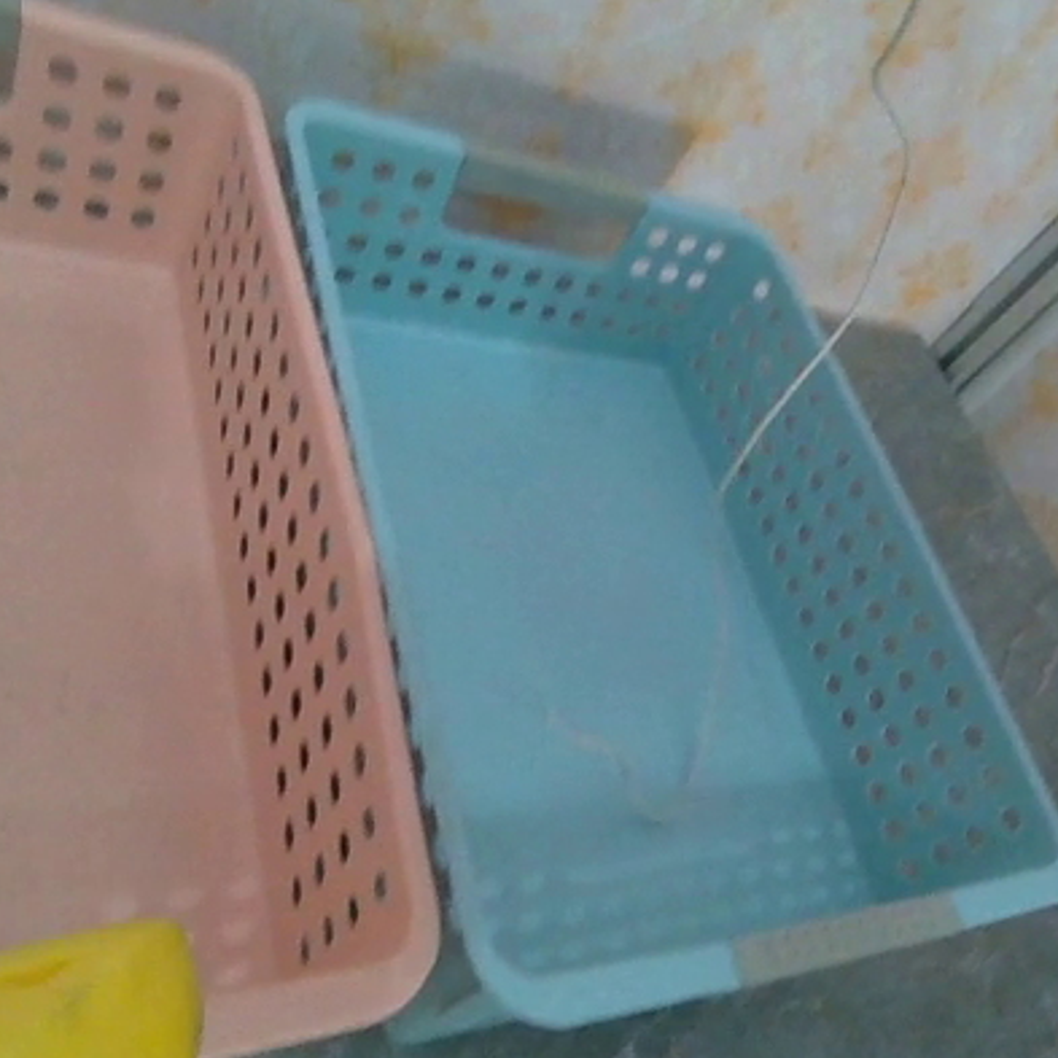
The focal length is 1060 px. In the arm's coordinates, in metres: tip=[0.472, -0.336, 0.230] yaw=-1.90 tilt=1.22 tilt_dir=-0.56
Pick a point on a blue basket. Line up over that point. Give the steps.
Blue basket: pixel (943, 738)
Where the gripper would land: below the image
Offset right in the image ≈ 0.206 m
Offset up in the image ≈ 0.161 m
Image right, in the arm's axes = (cos(yaw), sin(yaw)) = (cos(-1.90), sin(-1.90)) = (-0.323, -0.946)
Image up, in the arm's axes = (-sin(yaw), cos(yaw)) = (0.946, -0.323)
Move = offset right * image right + offset up * image up = 0.206 * (-0.323, -0.946) + 0.161 * (0.946, -0.323) = (0.086, -0.247) m
Target = tip + move = (0.472, -0.336) + (0.086, -0.247) = (0.558, -0.583) m
Length of the move = sqrt(0.086^2 + (-0.247)^2) = 0.262 m
Lined up to begin with (within 0.02 m)? 0.262 >= 0.02, so no
